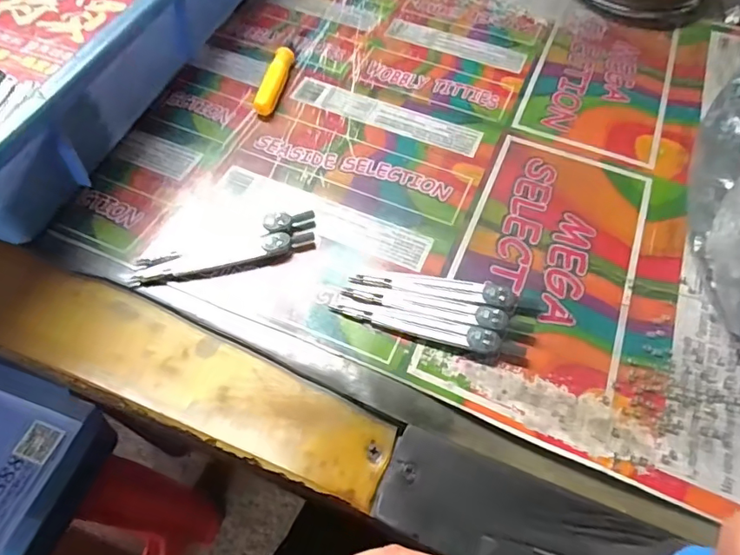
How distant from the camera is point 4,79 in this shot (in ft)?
1.08

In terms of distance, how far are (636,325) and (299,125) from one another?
0.27 m

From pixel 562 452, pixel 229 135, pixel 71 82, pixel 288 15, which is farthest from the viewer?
pixel 288 15

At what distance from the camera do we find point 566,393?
11.27 inches

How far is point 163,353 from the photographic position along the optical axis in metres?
0.29

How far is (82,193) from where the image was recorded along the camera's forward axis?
337 millimetres

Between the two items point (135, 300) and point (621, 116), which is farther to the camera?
point (621, 116)

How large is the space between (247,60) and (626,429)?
38.9cm

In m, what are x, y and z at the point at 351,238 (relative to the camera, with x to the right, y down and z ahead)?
(-0.013, -0.026, 0.340)

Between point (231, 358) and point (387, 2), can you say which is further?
point (387, 2)

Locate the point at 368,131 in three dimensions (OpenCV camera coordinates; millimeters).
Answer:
(-1, -112, 397)

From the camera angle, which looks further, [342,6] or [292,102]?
[342,6]

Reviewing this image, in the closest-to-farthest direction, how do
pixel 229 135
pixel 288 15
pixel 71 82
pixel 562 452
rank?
pixel 562 452, pixel 71 82, pixel 229 135, pixel 288 15

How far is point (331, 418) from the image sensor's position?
0.27m

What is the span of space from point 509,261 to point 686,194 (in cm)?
14.7

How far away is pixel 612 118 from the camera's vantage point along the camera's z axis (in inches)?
16.41

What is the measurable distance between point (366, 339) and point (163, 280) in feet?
0.42

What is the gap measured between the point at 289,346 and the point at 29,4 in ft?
1.34

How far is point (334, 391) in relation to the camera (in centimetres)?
27.9

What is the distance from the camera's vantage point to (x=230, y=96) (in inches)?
16.20

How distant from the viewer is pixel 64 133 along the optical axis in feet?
0.99

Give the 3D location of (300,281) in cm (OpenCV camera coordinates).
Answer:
(-4.3, 0.3, 32.3)

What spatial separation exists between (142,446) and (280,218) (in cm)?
71.0
